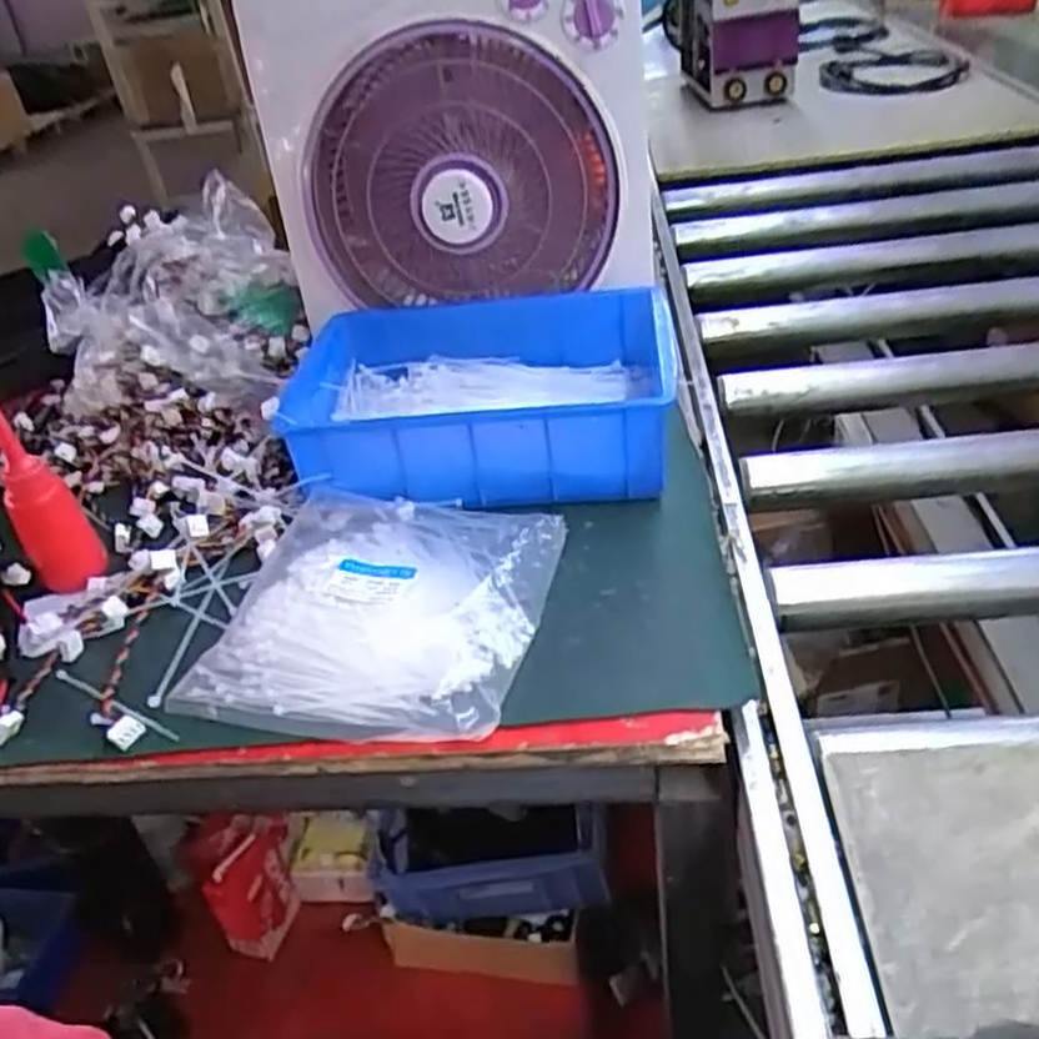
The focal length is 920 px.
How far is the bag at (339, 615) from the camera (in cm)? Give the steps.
Edge pixels: (165, 706), (565, 524)
Real size ~ 28.8 cm
Size in the image = sqrt((565 - 165)**2 + (706 - 524)**2) = 439 px
Depth = focal length * real size / size in the image = 920 * 28.8 / 439 = 60.4 cm
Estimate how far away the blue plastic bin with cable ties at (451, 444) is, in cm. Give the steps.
Edge pixels: (275, 419), (675, 391)
Real size ~ 32.5 cm
Size in the image = sqrt((675 - 275)**2 + (419 - 391)**2) = 401 px
Depth = focal length * real size / size in the image = 920 * 32.5 / 401 = 74.6 cm
